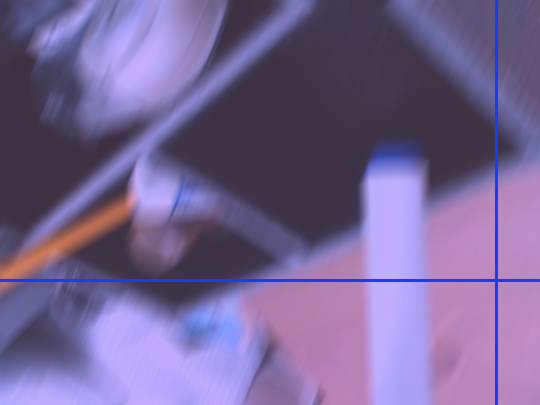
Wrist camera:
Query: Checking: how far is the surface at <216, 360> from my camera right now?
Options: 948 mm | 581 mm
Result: 948 mm
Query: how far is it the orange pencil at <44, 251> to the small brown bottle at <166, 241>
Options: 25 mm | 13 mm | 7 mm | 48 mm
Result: 48 mm
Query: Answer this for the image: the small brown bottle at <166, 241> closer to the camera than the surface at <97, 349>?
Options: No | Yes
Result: Yes
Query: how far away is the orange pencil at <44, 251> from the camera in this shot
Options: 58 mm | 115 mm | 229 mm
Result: 229 mm
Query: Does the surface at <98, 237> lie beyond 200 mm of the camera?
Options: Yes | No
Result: Yes
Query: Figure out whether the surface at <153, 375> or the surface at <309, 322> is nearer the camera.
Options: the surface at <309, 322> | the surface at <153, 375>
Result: the surface at <309, 322>
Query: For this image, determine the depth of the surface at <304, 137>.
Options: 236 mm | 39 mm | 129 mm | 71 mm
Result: 236 mm
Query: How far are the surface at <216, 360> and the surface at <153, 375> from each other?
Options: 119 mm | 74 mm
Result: 119 mm
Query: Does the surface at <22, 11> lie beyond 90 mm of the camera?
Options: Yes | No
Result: Yes
